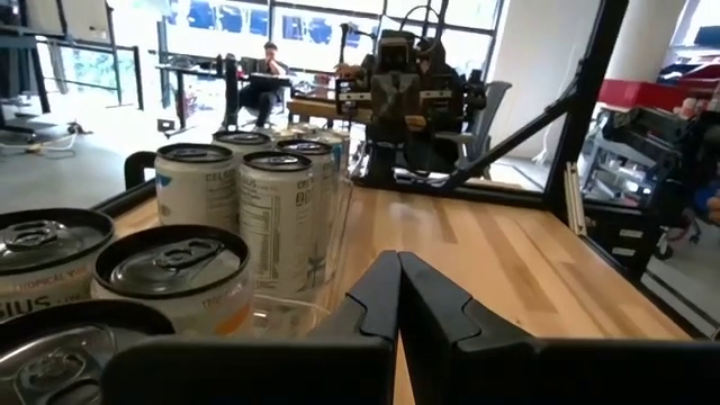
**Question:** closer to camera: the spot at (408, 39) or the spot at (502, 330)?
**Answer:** spot at (502, 330)

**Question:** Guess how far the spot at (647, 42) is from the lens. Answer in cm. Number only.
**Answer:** 289.1

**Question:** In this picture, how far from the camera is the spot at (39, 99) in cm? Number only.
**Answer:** 351.5

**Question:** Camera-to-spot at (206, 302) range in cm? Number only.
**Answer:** 18.0

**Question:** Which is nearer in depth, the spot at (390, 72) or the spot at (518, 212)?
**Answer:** spot at (390, 72)

